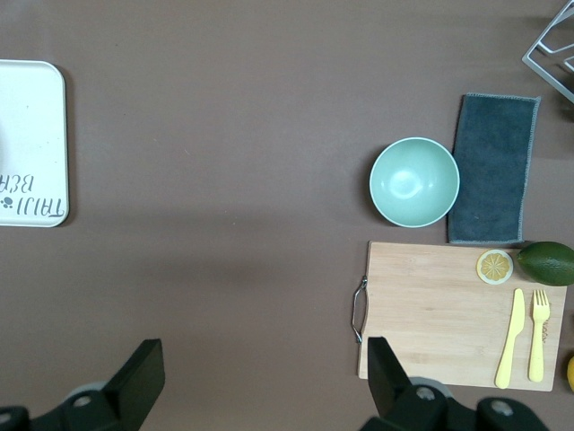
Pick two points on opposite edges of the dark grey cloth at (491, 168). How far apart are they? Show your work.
Real size ≈ 23.6 cm
Edges: (482, 242), (500, 95)
Apparent size = √((500 - 482)² + (242 - 95)²) = 148 px
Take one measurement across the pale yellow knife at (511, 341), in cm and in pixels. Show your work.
Real size ≈ 16.8 cm
Edges: (501, 388), (522, 292)
Apparent size = √((522 - 501)² + (388 - 292)²) = 98 px
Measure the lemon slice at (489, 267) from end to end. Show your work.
Real size ≈ 5.8 cm
Edges: (476, 267), (512, 267)
Apparent size = 512 - 476 = 36 px
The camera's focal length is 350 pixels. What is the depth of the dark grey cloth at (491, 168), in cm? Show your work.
Distance from the camera = focal length · real size / apparent size = 350 · 23.6 / 148 = 55.8 cm
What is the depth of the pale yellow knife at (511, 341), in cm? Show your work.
Distance from the camera = focal length · real size / apparent size = 350 · 16.8 / 98 = 60.0 cm
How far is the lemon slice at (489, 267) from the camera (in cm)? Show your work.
Distance from the camera = focal length · real size / apparent size = 350 · 5.8 / 36 = 56.4 cm
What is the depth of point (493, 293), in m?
0.568
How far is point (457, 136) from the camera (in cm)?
55.1
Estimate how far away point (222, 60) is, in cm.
55.0
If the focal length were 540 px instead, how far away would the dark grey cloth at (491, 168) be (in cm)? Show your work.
Distance from the camera = focal length · real size / apparent size = 540 · 23.6 / 148 = 86.1 cm
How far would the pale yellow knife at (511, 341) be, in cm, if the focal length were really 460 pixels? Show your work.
Distance from the camera = focal length · real size / apparent size = 460 · 16.8 / 98 = 78.9 cm
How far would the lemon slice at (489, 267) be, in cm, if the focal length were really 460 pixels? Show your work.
Distance from the camera = focal length · real size / apparent size = 460 · 5.8 / 36 = 74.1 cm
